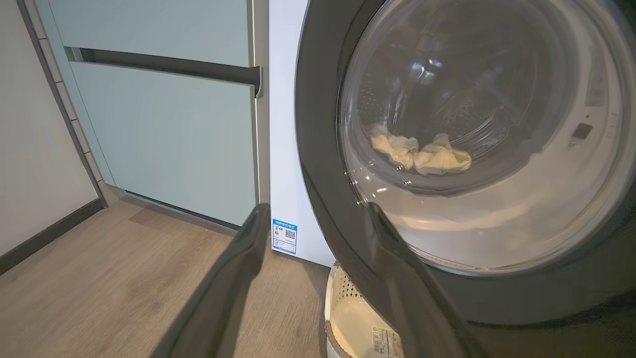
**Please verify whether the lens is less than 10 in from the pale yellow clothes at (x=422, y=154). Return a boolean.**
False

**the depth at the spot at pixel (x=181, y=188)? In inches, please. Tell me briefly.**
The depth is 26.0 in.

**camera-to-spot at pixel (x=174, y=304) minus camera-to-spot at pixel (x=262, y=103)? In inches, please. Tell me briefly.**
Approximately 4.2 in.

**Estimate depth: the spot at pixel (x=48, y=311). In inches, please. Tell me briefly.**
That's 20.8 in.

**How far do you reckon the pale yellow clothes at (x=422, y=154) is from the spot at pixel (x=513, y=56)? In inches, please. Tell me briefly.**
~8.6 in

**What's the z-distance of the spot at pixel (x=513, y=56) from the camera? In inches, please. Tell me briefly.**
Depth: 13.0 in.

